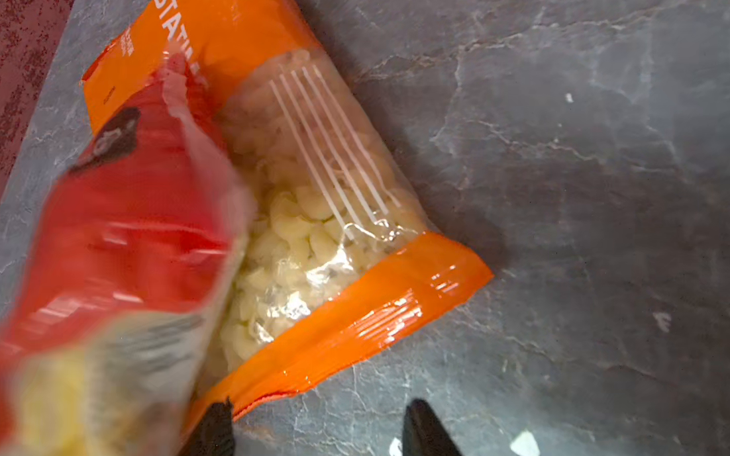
[request] The spot at pixel (554, 445) is how far from the spot at pixel (515, 196) in cm?
[reply] approx 8.2 cm
[request] Is the spot at pixel (295, 256) in excess of 30 cm from the lens?
[reply] No.
[request] Please identify which of the spot at pixel (636, 253) and the spot at pixel (317, 141) is nearest the camera.
[reply] Going with the spot at pixel (636, 253).
